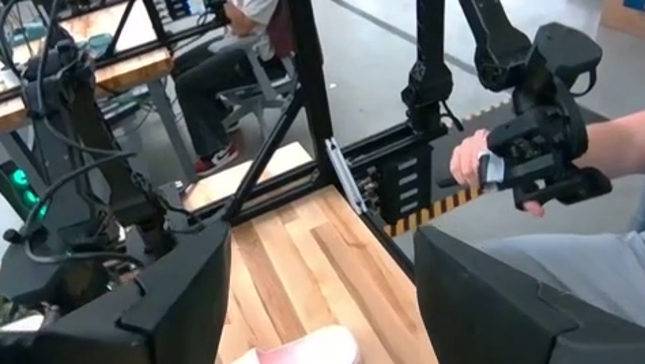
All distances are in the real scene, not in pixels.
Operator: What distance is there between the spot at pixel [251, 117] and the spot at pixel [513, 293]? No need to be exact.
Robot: 108in.
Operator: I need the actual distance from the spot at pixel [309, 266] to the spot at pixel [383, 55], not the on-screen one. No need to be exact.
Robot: 113in.
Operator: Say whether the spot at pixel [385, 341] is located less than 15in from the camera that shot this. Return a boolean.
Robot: False
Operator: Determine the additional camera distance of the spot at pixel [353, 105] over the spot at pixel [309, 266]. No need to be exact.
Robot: 83in.
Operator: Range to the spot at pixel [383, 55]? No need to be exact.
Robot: 133in.
